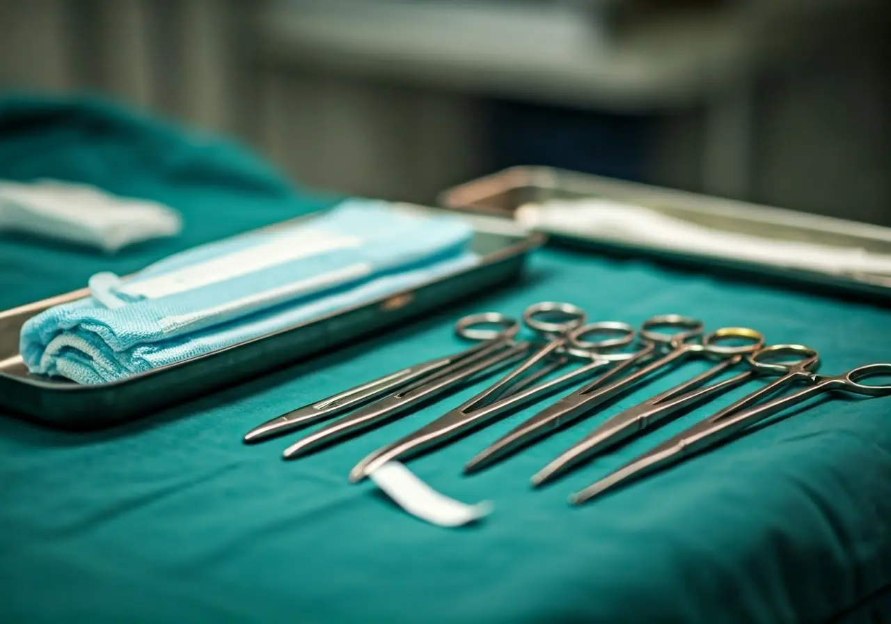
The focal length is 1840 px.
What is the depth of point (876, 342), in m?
0.82
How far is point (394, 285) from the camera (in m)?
0.86
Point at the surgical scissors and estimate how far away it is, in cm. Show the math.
Location: (445, 379)
Edge pixels: (287, 457), (581, 309)
Apparent span = √((581 − 287)² + (457 − 309)²) = 329 px
True span ≈ 13.5 cm
Distance from the camera = focal length × true span / apparent span = 1840 × 13.5 / 329 = 75.5 cm
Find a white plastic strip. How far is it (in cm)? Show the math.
Location: (243, 261)
Edge pixels: (120, 290), (357, 236)
Apparent span = √((357 − 120)² + (290 − 236)²) = 243 px
True span ≈ 11.0 cm
Distance from the camera = focal length × true span / apparent span = 1840 × 11.0 / 243 = 83.3 cm
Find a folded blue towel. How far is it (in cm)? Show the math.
Location: (241, 289)
Edge pixels: (24, 353), (466, 225)
Apparent span = √((466 − 24)² + (353 − 225)²) = 460 px
True span ≈ 20.4 cm
Distance from the camera = focal length × true span / apparent span = 1840 × 20.4 / 460 = 81.6 cm
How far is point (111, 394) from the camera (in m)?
0.72
